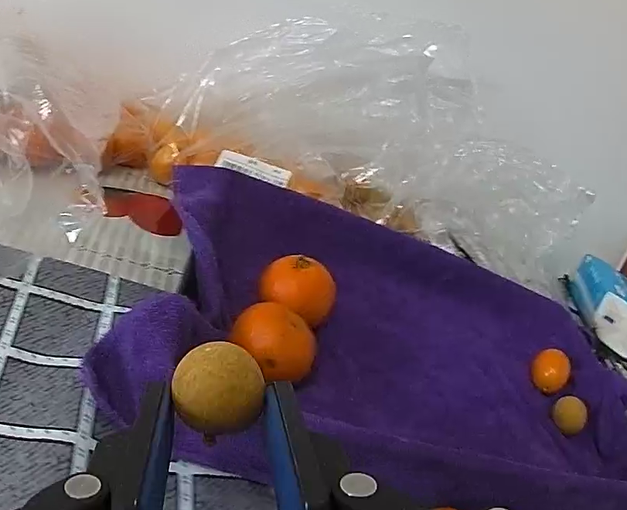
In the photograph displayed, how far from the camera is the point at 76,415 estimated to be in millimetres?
155

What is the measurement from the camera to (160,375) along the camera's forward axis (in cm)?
15.7

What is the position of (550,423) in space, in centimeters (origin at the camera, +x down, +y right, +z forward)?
(11.2, 17.1, 28.9)

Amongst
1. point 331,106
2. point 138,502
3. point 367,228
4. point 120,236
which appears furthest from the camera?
point 331,106

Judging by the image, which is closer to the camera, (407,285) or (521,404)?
(521,404)

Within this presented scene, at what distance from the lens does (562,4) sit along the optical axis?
0.440 metres

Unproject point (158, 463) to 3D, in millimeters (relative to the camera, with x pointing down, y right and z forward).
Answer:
(41, -29, 84)

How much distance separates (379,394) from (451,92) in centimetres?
33.1

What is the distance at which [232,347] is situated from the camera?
119 mm

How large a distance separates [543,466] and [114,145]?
0.382 metres

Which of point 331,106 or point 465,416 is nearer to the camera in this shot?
point 465,416

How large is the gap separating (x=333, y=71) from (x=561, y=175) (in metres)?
0.251

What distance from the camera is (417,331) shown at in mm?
317

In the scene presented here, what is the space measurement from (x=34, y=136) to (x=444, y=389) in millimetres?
291

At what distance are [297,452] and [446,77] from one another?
45.0cm

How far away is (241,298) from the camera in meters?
0.262

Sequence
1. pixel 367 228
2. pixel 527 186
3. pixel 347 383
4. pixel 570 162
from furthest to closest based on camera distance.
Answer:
pixel 570 162, pixel 527 186, pixel 367 228, pixel 347 383

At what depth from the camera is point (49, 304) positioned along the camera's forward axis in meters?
0.195

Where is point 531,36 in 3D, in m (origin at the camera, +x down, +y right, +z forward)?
(-0.239, 0.255, 0.454)

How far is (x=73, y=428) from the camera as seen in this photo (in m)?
0.150

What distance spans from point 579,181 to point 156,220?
533 millimetres

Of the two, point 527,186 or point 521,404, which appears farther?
point 527,186

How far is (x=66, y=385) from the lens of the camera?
0.541ft
